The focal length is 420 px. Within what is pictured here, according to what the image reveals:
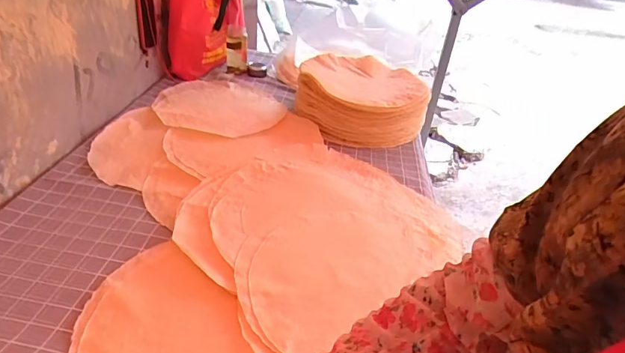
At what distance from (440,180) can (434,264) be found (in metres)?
1.627

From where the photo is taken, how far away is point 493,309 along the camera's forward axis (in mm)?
298

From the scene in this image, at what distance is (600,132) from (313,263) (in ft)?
1.672

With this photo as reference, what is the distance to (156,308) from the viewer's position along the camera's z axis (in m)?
0.614

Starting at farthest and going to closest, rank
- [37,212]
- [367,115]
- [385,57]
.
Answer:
[385,57] > [367,115] > [37,212]

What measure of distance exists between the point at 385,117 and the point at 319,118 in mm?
172

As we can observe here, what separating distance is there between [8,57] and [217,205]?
0.472m

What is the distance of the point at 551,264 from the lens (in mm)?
223

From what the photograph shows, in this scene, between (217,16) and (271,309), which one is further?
(217,16)

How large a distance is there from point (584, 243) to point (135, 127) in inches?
41.51

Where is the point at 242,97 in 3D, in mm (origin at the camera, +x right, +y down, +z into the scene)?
(-213, -243, 1298)

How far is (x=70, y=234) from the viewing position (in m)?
0.741

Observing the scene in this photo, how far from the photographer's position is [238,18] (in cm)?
152.6

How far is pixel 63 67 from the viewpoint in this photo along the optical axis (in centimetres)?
93.4

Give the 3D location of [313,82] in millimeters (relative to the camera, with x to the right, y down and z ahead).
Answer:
(2, -247, 1107)

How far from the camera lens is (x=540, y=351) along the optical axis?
0.724 ft

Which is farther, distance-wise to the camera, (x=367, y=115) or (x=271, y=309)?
(x=367, y=115)

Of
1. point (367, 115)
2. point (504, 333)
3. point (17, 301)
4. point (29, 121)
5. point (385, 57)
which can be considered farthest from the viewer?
point (385, 57)

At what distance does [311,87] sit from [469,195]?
1398 mm

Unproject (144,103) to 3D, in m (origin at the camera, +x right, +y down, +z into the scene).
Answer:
(-0.487, -0.213, 1.231)

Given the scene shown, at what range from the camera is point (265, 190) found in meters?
0.867

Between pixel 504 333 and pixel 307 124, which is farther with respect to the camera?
pixel 307 124

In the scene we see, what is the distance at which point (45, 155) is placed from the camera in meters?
0.910
